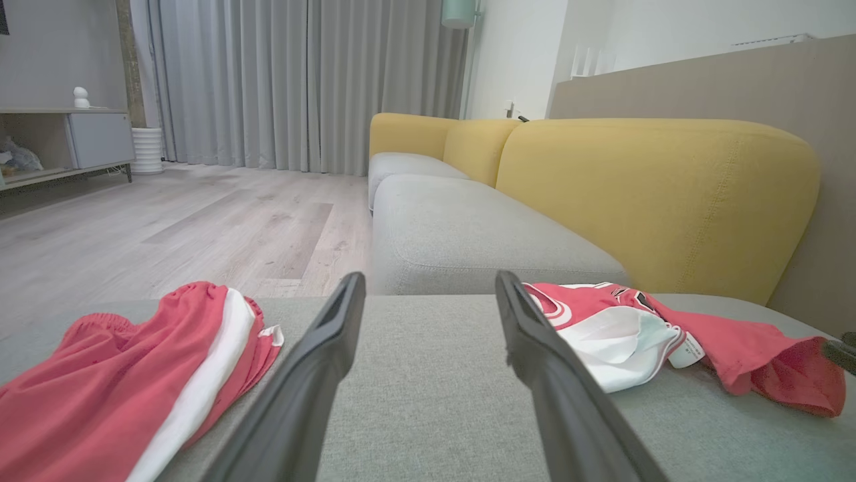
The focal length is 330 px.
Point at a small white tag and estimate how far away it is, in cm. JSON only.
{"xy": [687, 353], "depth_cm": 30.0}
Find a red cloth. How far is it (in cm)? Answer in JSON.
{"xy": [771, 363], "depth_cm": 28.3}
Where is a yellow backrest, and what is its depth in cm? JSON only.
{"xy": [685, 193], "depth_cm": 66.3}
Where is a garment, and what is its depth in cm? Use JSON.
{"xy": [135, 385], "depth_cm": 19.3}
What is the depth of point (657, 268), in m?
0.717
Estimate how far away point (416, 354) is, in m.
0.300
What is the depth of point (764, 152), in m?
0.591
